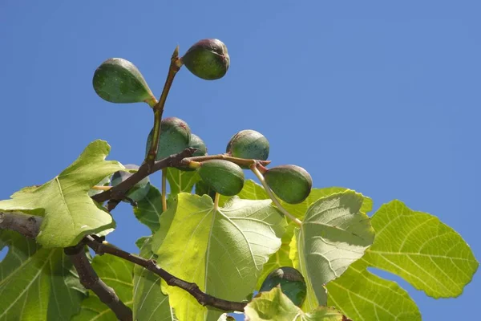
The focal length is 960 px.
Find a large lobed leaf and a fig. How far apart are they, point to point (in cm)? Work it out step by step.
Large lobed leaf: at (329, 241), depth ≈ 79.9 cm
Fig: at (121, 83), depth ≈ 78.6 cm
Difference across the image ≈ 21.7 cm
Depth difference = 79.9 − 78.6 = 1.3 cm
Total distance = √(difference across the image² + depth difference²) = √(21.7² + 1.3²) = 21.7 cm
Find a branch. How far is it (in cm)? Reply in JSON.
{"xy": [166, 276], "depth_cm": 76.8}
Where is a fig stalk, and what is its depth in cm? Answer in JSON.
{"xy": [162, 104], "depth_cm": 75.9}
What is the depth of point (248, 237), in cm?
81.6
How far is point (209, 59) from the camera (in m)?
0.764
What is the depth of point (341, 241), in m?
0.799
